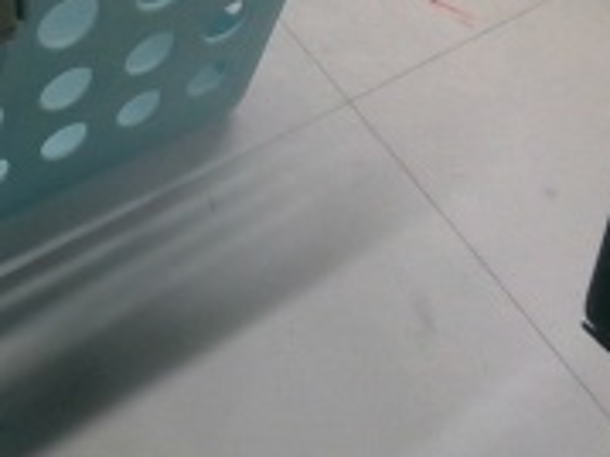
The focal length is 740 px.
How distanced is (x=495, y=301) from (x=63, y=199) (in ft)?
0.292

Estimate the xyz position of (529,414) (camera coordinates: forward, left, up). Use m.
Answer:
(0.148, -0.041, -0.035)

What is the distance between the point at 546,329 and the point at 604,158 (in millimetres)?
48

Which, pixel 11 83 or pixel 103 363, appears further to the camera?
pixel 103 363

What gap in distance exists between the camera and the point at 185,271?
0.463ft

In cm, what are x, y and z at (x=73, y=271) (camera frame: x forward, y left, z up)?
(13.4, 4.4, -0.8)

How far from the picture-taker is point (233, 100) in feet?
0.503

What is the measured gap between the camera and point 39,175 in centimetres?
12.7

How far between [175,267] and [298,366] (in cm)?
3.0

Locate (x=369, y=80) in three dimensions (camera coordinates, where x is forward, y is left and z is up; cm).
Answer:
(17.6, -1.4, 3.4)

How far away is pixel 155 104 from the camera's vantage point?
0.132 metres

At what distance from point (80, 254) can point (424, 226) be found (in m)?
0.071

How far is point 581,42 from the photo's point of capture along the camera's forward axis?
7.83 inches

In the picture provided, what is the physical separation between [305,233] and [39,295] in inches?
2.14

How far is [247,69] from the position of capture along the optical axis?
0.470 feet

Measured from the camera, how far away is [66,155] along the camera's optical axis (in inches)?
4.98

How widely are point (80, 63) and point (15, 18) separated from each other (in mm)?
35

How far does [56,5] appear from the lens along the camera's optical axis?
8.9 cm

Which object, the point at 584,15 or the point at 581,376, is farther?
the point at 584,15

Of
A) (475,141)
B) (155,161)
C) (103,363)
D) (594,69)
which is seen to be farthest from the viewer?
(594,69)

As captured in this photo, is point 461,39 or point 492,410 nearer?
point 492,410

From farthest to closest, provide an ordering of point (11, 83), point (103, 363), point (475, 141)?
point (475, 141), point (103, 363), point (11, 83)

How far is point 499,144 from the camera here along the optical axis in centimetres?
17.7
